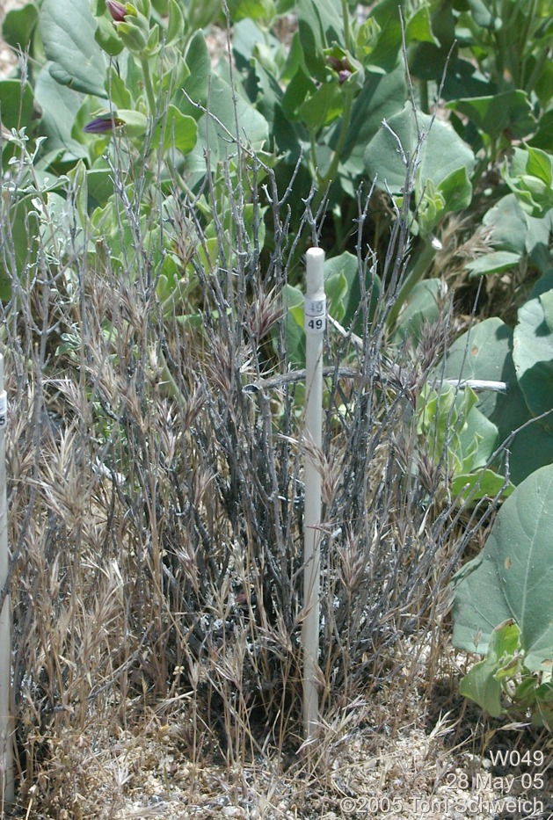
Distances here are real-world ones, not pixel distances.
The distance separating pixel (117, 226) and pixel (513, 541) is roughly 32 cm.
The distance separating the white plastic stake @ (312, 480) and the green leaf @ (409, 139) is roughly 38 cm.
The distance separating pixel (520, 537) and pixel (447, 678) is roughly 10 cm.
The depth at the green leaf @ (409, 139) is 107 cm.
The z-distance from the camera to the white plastic stake @ (312, 480) is 78 cm.
